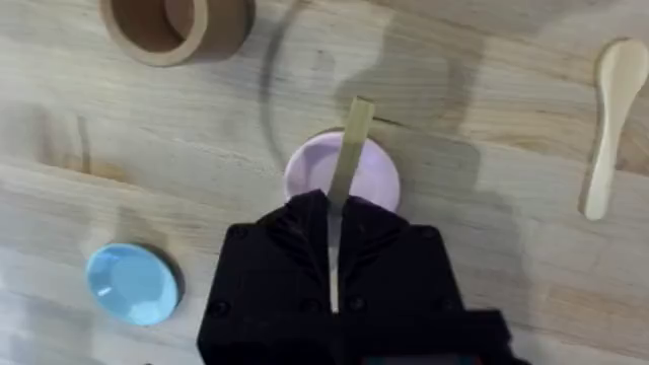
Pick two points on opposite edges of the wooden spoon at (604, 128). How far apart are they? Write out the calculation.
Real size ≈ 10.2 cm
Opposite edges: (581, 205), (632, 39)
Size in the image = √((632 - 581)² + (205 - 39)²) = 174 px
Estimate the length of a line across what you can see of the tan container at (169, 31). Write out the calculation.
Real size ≈ 7.6 cm
Opposite edges: (109, 32), (247, 32)
Size in the image = 247 - 109 = 138 px
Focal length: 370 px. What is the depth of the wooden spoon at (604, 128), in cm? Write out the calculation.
Depth = focal length · real size / size in the image = 370 · 10.2 / 174 = 21.7 cm
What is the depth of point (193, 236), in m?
0.294
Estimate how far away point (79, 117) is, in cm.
27.2
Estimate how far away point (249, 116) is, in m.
0.255
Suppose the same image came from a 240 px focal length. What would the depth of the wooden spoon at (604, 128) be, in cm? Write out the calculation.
Depth = focal length · real size / size in the image = 240 · 10.2 / 174 = 14.1 cm
